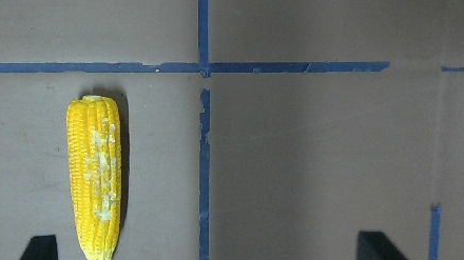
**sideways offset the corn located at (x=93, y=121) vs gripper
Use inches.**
3.2 in left, more or less.

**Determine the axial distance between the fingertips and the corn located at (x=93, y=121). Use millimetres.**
Around 294 mm to go.

